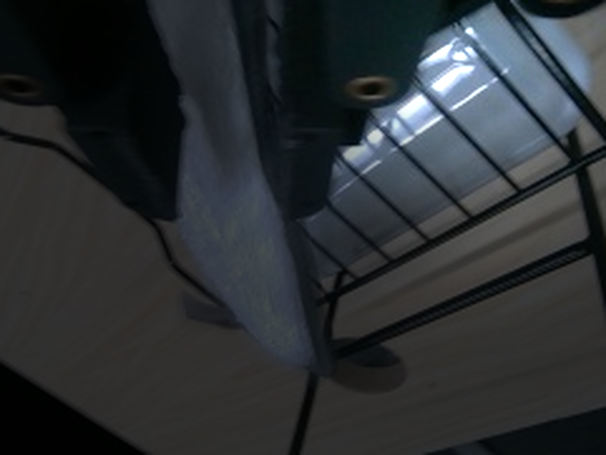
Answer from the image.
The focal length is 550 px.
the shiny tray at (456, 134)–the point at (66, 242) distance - 22.2 cm
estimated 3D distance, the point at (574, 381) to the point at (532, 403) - 2.8 cm
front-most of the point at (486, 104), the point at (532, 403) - The point at (486, 104)
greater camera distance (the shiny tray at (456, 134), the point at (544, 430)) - The point at (544, 430)
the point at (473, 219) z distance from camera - 18.0 cm
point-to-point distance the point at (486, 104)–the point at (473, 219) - 3.7 cm
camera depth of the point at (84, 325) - 35.1 cm
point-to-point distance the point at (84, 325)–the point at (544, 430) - 147.2 cm
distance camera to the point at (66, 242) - 29.9 cm
